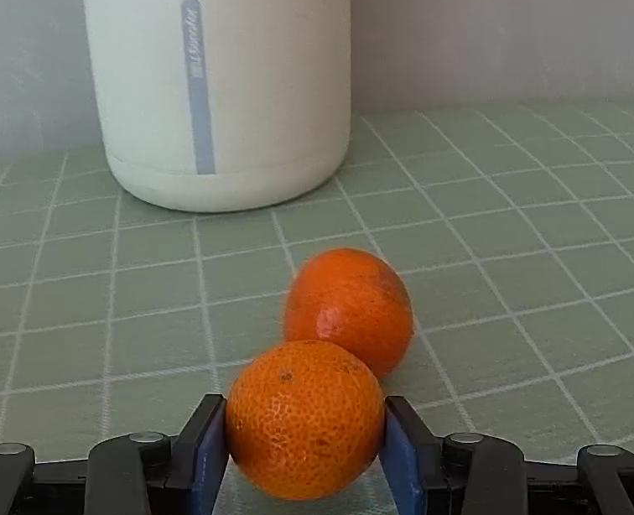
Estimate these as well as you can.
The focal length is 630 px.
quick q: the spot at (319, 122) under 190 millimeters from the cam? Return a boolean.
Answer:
False
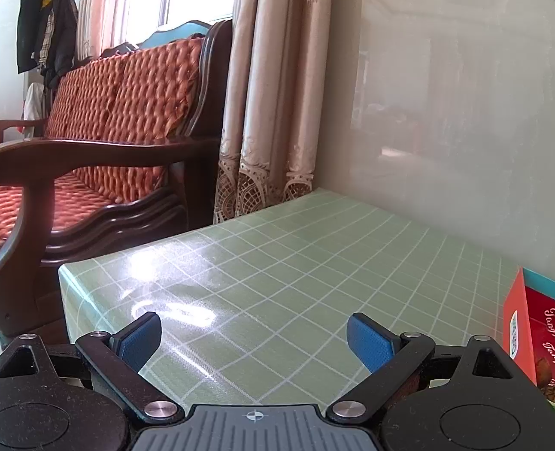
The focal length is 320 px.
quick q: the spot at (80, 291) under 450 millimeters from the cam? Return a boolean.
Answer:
True
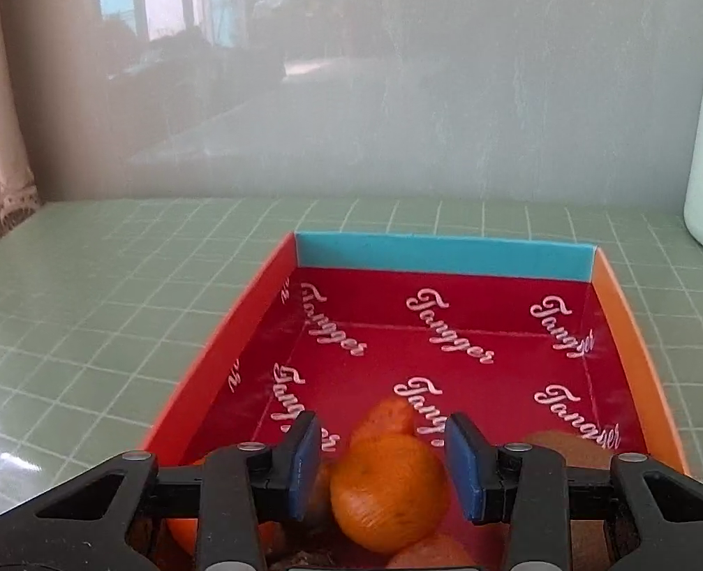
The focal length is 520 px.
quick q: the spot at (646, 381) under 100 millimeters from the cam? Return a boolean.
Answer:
False
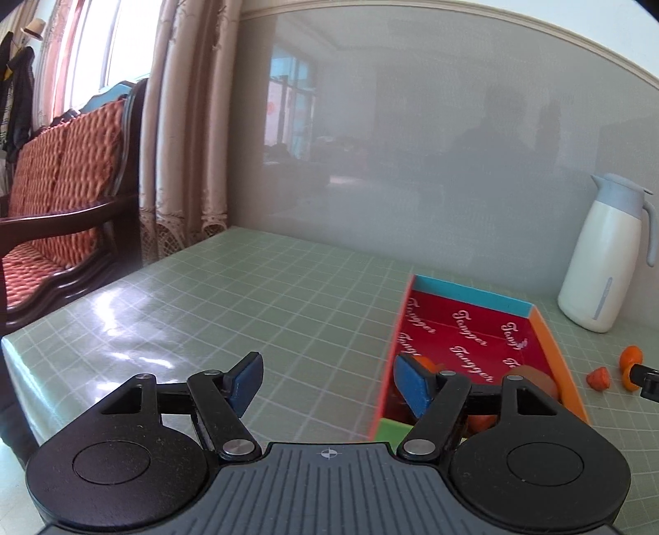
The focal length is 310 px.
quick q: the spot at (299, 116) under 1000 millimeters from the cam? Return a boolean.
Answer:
True
